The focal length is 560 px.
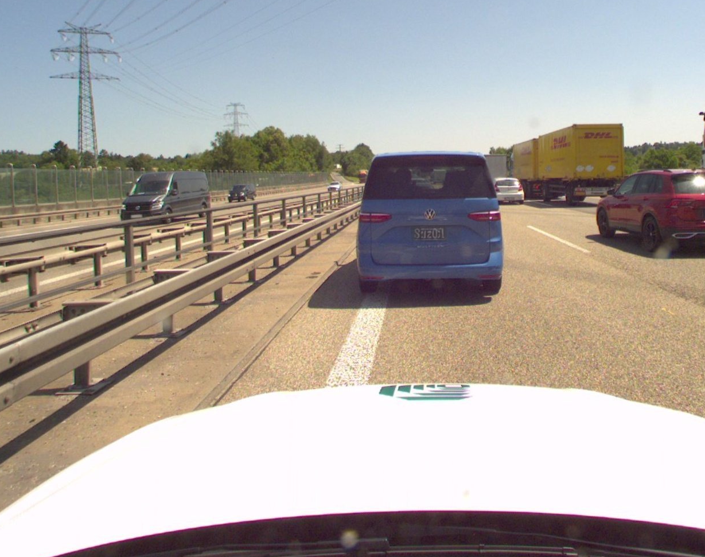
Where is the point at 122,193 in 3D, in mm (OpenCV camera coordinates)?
(-18178, -7053, 46920)

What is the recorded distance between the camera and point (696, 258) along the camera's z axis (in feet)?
30.8

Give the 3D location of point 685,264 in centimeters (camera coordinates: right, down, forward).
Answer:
(569, -20, 896)

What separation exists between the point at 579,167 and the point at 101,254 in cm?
2321

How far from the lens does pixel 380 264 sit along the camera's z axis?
6886 millimetres

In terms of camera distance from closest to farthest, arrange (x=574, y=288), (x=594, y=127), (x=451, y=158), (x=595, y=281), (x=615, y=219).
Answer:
(x=451, y=158)
(x=574, y=288)
(x=595, y=281)
(x=615, y=219)
(x=594, y=127)

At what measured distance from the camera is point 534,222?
17.6 metres

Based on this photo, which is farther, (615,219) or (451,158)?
(615,219)

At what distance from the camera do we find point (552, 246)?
1152 cm

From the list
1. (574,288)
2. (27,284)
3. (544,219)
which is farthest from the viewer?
(544,219)

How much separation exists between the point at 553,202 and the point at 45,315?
28.2m

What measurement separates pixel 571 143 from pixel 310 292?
893 inches

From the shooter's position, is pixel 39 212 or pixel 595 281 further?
pixel 39 212

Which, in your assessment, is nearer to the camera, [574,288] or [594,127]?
[574,288]

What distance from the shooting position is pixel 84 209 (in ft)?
130

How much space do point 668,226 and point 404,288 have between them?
602 centimetres

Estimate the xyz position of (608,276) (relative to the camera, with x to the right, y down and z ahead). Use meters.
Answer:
(3.83, -0.01, 8.00)

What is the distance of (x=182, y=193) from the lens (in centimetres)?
2877

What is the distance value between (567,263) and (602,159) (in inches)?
755

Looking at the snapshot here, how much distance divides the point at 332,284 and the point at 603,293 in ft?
12.0

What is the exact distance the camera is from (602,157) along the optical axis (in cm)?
2557

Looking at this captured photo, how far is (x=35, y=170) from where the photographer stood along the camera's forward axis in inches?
1444

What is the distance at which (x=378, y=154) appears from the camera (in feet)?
23.4
